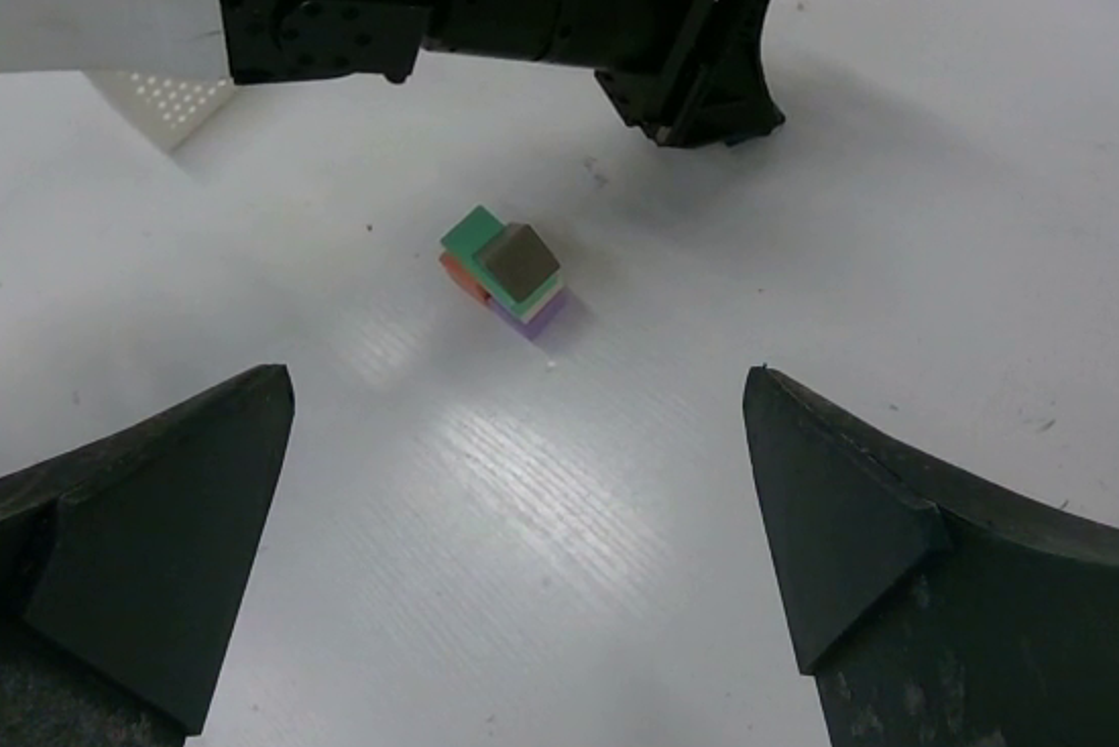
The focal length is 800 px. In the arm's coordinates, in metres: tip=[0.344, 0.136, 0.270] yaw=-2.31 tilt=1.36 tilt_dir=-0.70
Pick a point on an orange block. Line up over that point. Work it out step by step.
Orange block: pixel (452, 267)
Spot straight below the gripper: (638, 577)
Error right in the picture ≈ -0.090 m
Error up in the picture ≈ 0.156 m
Picture right, in the arm's axes = (cos(yaw), sin(yaw)) = (cos(-2.31), sin(-2.31)) = (-0.674, -0.739)
Picture up, in the arm's axes = (-sin(yaw), cos(yaw)) = (0.739, -0.674)
Move = error right × picture right + error up × picture up = -0.090 × (-0.674, -0.739) + 0.156 × (0.739, -0.674) = (0.176, -0.039) m
Goal = tip + move = (0.344, 0.136) + (0.176, -0.039) = (0.520, 0.097) m
Length of the move = √(0.176² + (-0.039)²) = 0.180 m
Already lined up (within 0.02 m)? 0.180 ≥ 0.02, so no
